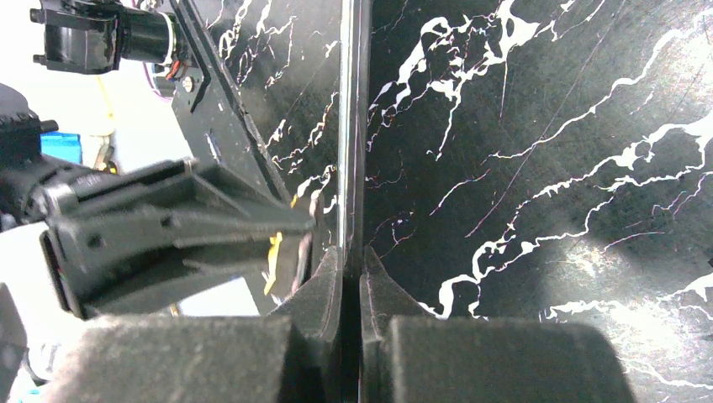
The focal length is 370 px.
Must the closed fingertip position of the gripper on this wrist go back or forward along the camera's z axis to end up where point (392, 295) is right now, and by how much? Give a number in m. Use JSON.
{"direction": "back", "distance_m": 0.057}

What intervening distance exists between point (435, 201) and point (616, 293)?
4.51 inches

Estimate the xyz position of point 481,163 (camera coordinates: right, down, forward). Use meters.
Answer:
(0.078, -0.026, 0.228)

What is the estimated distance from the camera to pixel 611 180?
0.598 ft

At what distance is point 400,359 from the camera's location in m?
0.032

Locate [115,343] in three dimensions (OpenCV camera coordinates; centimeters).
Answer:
(-2.2, 1.3, 3.3)

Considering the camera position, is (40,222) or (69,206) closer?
(69,206)

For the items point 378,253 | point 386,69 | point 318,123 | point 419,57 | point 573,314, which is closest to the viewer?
point 573,314

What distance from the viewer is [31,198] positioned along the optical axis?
0.705ft

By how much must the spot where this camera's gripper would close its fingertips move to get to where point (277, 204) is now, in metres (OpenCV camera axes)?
(-0.048, -0.020, 0.079)

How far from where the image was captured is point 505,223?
223 millimetres

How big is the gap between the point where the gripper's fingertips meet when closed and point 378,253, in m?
0.151

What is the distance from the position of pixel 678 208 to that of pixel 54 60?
54.4cm

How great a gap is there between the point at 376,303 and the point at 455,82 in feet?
0.612

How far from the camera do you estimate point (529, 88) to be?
7.95 inches

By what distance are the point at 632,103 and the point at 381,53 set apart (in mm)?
161

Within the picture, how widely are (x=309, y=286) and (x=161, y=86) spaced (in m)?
0.561

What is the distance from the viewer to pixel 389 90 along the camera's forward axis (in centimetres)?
26.6

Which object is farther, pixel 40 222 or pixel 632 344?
pixel 40 222

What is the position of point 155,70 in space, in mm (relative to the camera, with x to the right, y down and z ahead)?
(-303, -203, 541)

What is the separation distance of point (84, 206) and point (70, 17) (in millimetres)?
319

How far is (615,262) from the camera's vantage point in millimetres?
186

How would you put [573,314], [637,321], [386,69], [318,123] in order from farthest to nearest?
[318,123]
[386,69]
[573,314]
[637,321]

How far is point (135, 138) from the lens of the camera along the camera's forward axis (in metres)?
0.663

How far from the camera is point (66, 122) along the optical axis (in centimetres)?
68.6

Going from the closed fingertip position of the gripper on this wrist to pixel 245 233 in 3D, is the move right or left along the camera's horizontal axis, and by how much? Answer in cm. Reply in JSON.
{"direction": "left", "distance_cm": 6.1}

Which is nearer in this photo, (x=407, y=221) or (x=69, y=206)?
(x=69, y=206)
